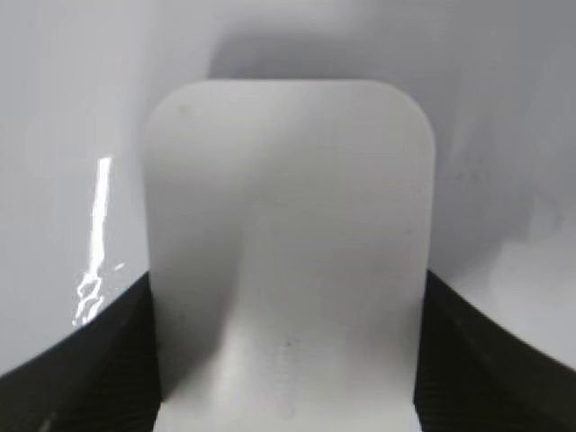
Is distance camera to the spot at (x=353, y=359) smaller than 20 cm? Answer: Yep
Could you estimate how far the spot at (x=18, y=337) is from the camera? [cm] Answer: 18.6 cm
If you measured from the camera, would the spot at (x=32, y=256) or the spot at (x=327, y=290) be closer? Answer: The spot at (x=327, y=290)
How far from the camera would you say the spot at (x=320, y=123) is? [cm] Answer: 9.1 cm
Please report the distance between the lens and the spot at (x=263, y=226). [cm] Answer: 9.5 cm
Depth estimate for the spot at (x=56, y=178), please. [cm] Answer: 15.2 cm
